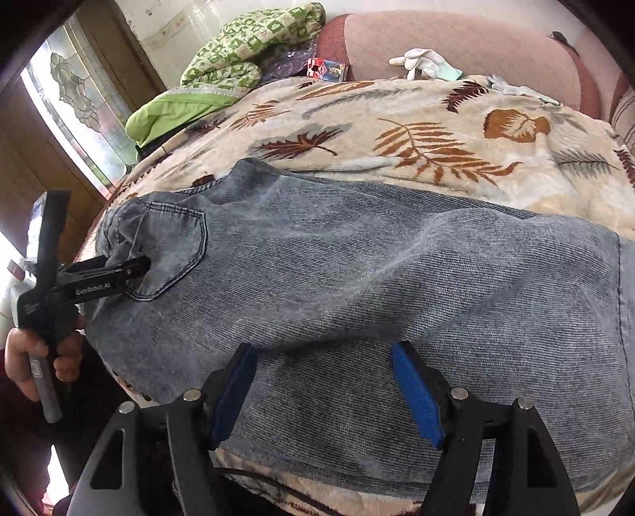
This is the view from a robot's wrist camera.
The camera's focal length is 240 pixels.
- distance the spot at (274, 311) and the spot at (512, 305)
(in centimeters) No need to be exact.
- 13 cm.
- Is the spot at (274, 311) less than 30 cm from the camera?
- Yes.
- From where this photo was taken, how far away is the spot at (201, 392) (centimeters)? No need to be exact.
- 7 cm.
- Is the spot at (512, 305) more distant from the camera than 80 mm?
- Yes.
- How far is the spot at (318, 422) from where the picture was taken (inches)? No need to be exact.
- 4 in.
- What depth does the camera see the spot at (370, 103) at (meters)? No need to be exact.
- 0.31 m.
